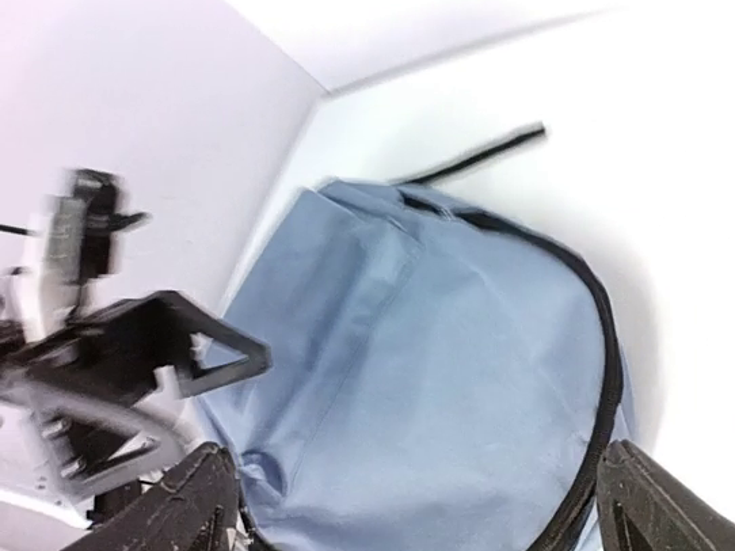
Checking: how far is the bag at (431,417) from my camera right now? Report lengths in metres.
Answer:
The bag at (431,417) appears at a camera distance of 0.275 m.
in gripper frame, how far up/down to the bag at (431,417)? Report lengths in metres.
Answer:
In the tool frame, the vertical correction needed to align with the bag at (431,417) is 0.136 m down.
